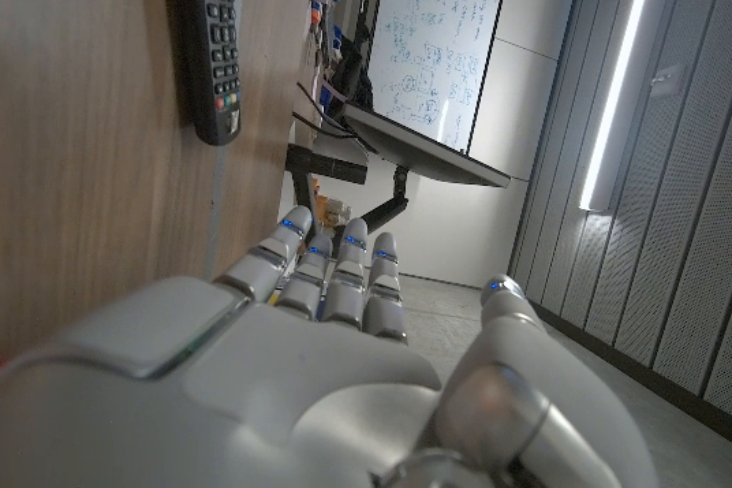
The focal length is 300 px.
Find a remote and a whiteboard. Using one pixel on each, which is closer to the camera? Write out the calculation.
Remote: at (208, 75), depth ≈ 18.4 cm
Whiteboard: at (432, 29), depth ≈ 189.7 cm
Depths: 18.4 < 189.7
Closer: remote
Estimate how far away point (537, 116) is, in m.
2.312
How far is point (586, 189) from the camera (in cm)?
172.6
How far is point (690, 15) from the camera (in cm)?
143.7
